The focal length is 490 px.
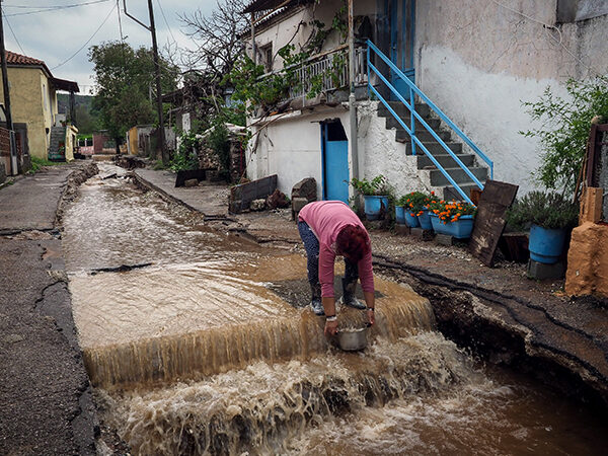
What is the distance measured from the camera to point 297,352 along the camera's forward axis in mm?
4756

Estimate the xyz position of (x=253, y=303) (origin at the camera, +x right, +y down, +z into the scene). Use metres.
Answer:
(-0.56, 0.85, 5.56)

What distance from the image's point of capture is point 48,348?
155 inches

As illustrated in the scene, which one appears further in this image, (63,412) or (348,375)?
(348,375)

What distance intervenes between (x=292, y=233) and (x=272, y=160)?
211 inches

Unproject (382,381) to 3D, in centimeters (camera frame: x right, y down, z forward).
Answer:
(74, 144, 458)

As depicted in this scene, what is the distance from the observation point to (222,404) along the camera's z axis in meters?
4.03

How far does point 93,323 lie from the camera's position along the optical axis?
4975 millimetres

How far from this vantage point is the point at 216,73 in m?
20.1

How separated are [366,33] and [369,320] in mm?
8300

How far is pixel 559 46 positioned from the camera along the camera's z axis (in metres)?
7.21

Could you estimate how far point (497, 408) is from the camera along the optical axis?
437 cm

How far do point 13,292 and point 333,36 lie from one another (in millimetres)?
9543

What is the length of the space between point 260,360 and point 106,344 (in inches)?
53.5

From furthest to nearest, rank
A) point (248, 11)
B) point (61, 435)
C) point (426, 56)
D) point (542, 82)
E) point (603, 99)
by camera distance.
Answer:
point (248, 11), point (426, 56), point (542, 82), point (603, 99), point (61, 435)

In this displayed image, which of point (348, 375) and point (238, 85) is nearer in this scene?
point (348, 375)

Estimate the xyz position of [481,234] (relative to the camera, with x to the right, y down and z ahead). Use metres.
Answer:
(2.50, 0.09, 6.78)

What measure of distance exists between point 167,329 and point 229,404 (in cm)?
111

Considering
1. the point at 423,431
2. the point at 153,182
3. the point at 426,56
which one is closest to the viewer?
the point at 423,431

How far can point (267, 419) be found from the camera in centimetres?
405

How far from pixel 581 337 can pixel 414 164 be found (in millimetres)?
4892

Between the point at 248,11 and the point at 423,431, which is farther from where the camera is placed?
the point at 248,11

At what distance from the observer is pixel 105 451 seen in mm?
3148
